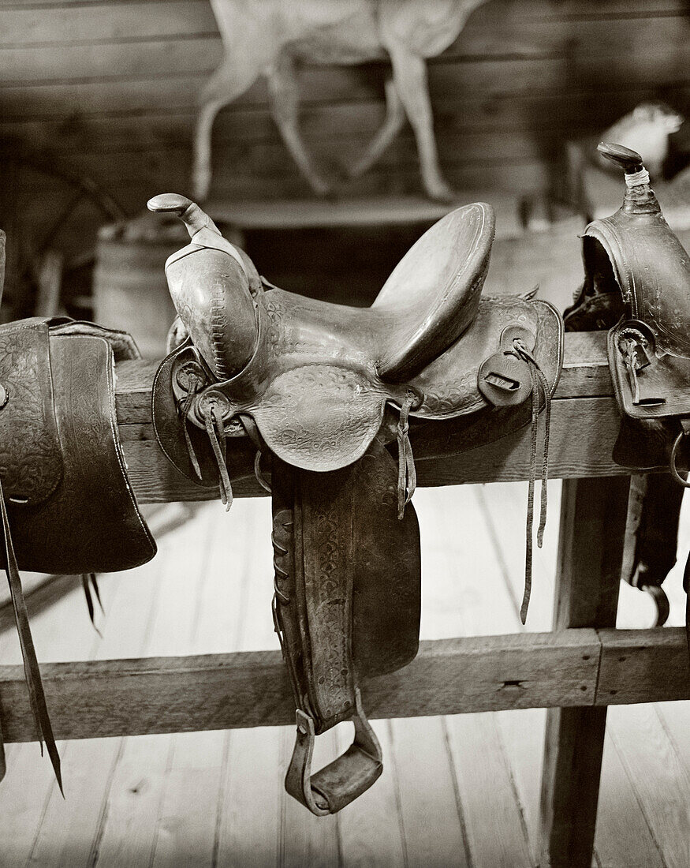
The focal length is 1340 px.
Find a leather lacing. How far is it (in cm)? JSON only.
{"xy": [534, 426], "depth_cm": 199.1}
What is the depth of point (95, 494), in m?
2.00
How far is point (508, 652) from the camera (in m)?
2.25
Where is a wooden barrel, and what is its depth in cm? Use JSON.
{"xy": [136, 279], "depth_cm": 465.2}
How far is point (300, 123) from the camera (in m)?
4.95
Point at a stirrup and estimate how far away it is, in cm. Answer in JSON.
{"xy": [336, 772], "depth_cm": 206.6}
